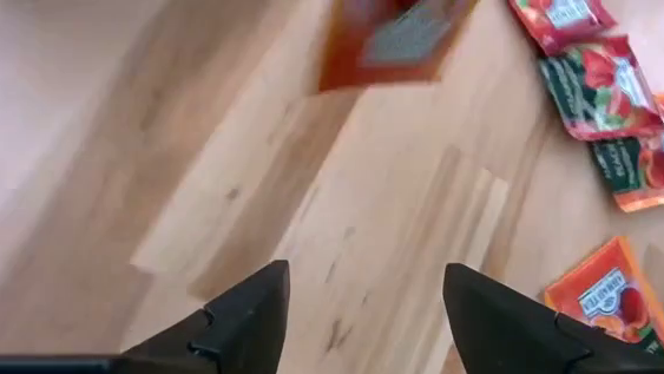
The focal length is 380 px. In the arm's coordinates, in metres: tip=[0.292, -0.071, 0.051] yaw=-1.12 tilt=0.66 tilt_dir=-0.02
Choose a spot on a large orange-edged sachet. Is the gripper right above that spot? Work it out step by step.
Large orange-edged sachet: pixel (390, 40)
Spot straight below the gripper: (325, 289)
Error right in the image ≈ 0.029 m
Error up in the image ≈ 0.117 m
Image right, in the arm's axes = (cos(yaw), sin(yaw)) = (cos(-1.12), sin(-1.12)) = (0.436, -0.900)
Image up, in the arm's axes = (-sin(yaw), cos(yaw)) = (0.900, 0.436)
Move = error right × image right + error up × image up = 0.029 × (0.436, -0.900) + 0.117 × (0.900, 0.436) = (0.118, 0.025) m
Goal = tip + move = (0.292, -0.071) + (0.118, 0.025) = (0.410, -0.046) m
Distance to move = √(0.118² + 0.025²) = 0.121 m
Lined up (within 0.02 m)? 0.121 ≥ 0.02, so no
